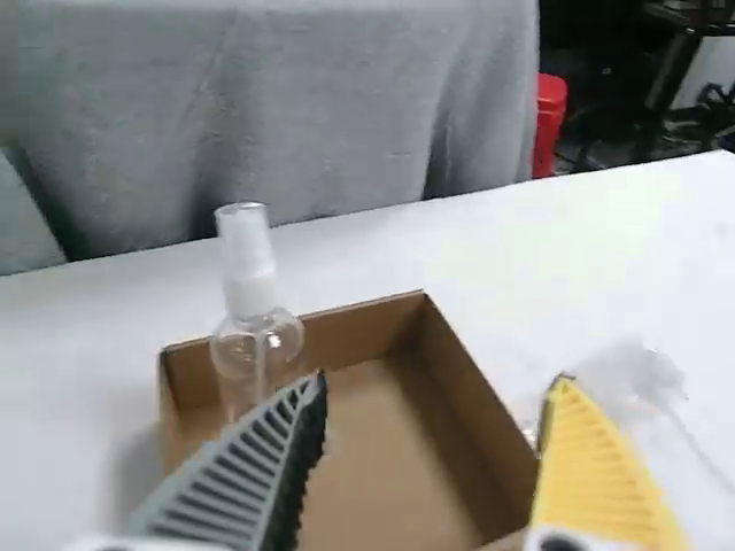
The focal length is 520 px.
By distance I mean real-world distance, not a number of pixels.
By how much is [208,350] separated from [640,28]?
235.8 cm

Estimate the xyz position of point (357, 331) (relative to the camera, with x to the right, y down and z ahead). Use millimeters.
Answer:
(-8, 36, 352)

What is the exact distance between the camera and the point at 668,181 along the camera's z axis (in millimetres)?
596

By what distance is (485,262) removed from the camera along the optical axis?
0.480 m

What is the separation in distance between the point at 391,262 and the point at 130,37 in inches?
10.48

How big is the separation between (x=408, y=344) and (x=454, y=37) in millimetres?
271

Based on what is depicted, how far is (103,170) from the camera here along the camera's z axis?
42.2 centimetres

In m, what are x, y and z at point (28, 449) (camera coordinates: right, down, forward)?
(-0.204, 0.102, 0.309)

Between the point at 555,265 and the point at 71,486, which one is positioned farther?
the point at 555,265

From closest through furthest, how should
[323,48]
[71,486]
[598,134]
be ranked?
[71,486] < [323,48] < [598,134]

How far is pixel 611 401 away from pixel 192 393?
28.5 cm

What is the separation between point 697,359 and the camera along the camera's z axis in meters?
0.396

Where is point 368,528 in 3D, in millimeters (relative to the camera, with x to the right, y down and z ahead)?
(-1, 139, 290)

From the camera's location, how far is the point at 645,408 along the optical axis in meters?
0.361

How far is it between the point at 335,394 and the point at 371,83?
26.5 cm

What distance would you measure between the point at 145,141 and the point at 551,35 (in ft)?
6.873

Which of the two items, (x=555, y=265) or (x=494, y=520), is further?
(x=555, y=265)

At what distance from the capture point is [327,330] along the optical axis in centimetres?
34.2

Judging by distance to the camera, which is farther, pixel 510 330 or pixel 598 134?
pixel 598 134

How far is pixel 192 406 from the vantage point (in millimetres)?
338

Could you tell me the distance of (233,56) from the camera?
0.393 m

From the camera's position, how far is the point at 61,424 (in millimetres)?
323

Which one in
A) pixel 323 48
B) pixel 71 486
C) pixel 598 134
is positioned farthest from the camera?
pixel 598 134
